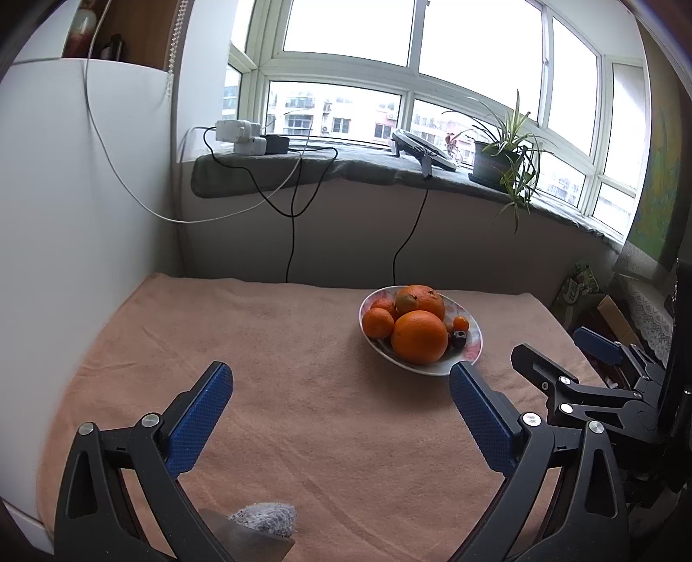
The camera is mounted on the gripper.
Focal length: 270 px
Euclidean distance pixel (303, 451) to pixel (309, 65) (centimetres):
132.1
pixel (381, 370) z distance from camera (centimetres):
31.2
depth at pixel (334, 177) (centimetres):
47.8
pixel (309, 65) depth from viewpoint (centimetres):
86.8
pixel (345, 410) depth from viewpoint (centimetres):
26.0
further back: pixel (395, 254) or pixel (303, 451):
pixel (395, 254)
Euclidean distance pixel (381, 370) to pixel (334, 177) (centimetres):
35.7
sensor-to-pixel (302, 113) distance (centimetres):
106.1
